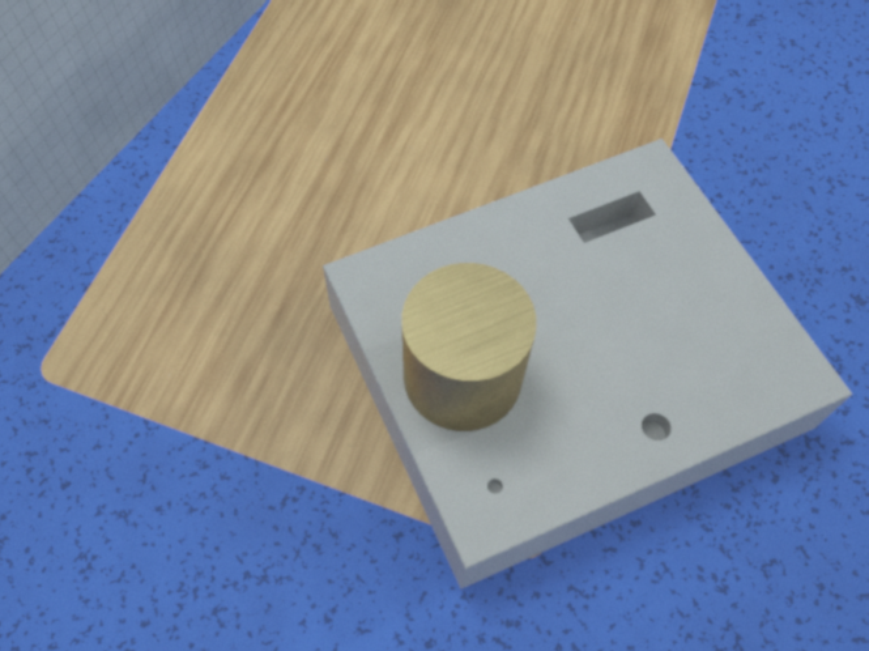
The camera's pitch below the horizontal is 61°.
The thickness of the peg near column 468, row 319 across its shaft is 0.051 metres.
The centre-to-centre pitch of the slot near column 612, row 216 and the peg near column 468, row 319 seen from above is 0.111 metres.
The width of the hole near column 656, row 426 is 0.012 metres.
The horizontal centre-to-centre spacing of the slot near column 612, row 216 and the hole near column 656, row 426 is 0.107 metres.
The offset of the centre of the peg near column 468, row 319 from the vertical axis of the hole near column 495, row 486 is 0.051 metres.
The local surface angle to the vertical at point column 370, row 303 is 90°.
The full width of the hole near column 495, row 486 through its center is 0.006 metres.
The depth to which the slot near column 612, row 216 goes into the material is 0.019 metres.
